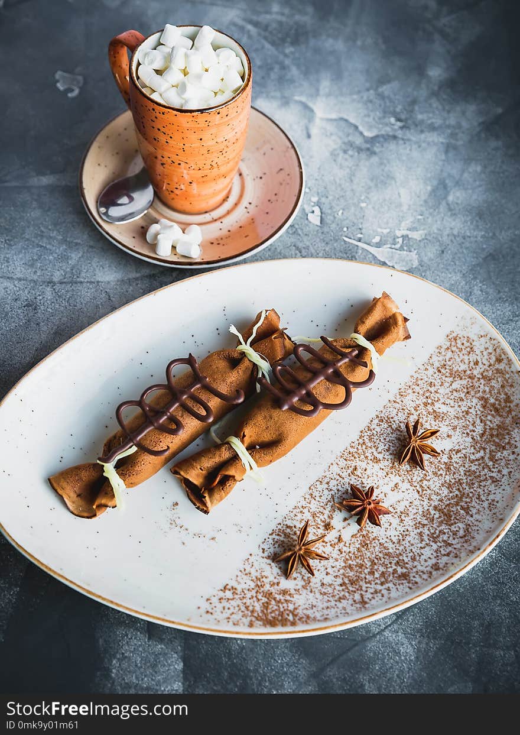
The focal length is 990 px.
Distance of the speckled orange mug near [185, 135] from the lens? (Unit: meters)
0.591
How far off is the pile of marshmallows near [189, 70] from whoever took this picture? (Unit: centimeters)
58.1
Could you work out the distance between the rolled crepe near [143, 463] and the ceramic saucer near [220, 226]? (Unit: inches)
7.1
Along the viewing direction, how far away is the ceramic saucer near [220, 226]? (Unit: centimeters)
64.9
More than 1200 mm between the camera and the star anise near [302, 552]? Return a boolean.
False
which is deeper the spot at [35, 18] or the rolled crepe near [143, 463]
spot at [35, 18]
